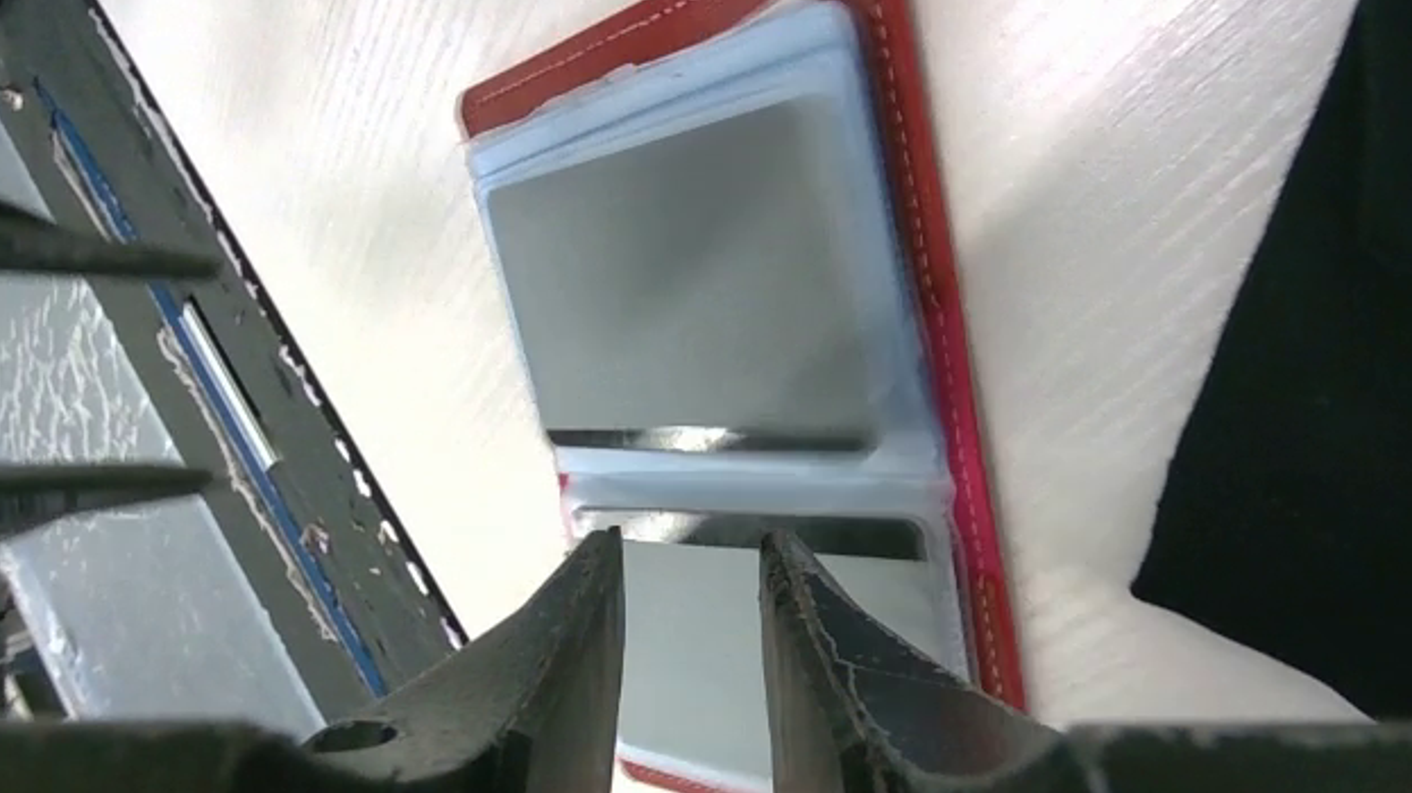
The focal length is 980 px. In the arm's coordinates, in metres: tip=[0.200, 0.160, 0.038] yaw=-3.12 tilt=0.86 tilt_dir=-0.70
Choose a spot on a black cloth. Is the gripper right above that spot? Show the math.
Black cloth: pixel (1408, 531)
Where the gripper would land: (791, 495)
Offset right in the image ≈ 0.084 m
Offset up in the image ≈ 0.022 m (measured in the arm's xy plane; from this camera angle, the point appears below the landing spot)
Image right, in the arm's axes = (cos(yaw), sin(yaw)) = (cos(-3.12), sin(-3.12)) = (-1.000, -0.022)
Image up, in the arm's axes = (-sin(yaw), cos(yaw)) = (0.022, -1.000)
Move = offset right × image right + offset up × image up = 0.084 × (-1.000, -0.022) + 0.022 × (0.022, -1.000) = (-0.084, -0.024) m
New position = tip + move = (0.200, 0.160) + (-0.084, -0.024) = (0.116, 0.136) m
Distance to move = √((-0.084)² + (-0.024)²) = 0.087 m
Lined up (within 0.02 m)? 0.087 ≥ 0.02, so no
